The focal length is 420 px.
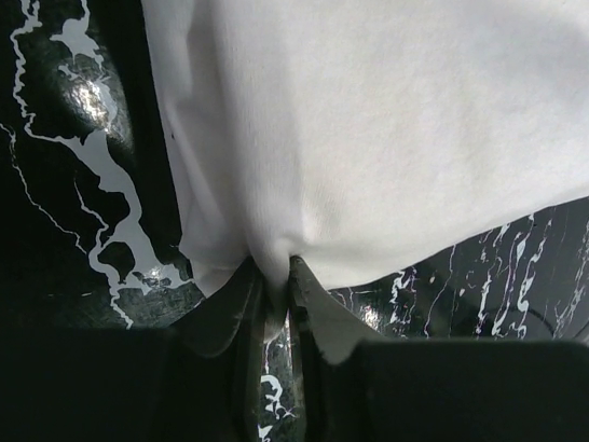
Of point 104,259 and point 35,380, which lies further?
point 104,259

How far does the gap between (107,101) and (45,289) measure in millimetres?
58

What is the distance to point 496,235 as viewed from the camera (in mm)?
304

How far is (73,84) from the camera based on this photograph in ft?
0.353

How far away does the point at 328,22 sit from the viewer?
140mm

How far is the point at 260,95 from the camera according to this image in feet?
0.417

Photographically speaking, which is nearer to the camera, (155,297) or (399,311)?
(155,297)

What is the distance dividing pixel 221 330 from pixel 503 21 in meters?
0.187

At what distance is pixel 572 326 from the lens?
0.549m

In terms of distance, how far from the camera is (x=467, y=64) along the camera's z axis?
0.181 m

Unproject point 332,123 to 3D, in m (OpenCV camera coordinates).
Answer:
(0.014, -0.035, 0.150)

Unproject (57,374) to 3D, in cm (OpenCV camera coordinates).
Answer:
(-1.8, 1.1, 3.1)

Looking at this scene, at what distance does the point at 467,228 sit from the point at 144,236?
0.464 feet

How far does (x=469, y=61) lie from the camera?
0.595 ft

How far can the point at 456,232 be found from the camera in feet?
0.633

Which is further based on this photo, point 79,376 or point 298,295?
point 298,295

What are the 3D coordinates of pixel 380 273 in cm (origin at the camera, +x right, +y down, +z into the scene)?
(3.7, 2.3, 18.5)

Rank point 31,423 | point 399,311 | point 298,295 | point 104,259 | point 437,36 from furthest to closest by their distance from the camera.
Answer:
point 399,311 → point 437,36 → point 104,259 → point 298,295 → point 31,423

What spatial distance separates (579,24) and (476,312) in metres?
0.209

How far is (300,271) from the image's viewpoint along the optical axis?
4.91 inches

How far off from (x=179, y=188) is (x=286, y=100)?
0.147ft

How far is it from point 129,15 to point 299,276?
0.279ft

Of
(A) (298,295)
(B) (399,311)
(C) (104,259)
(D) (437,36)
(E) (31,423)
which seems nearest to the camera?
(E) (31,423)
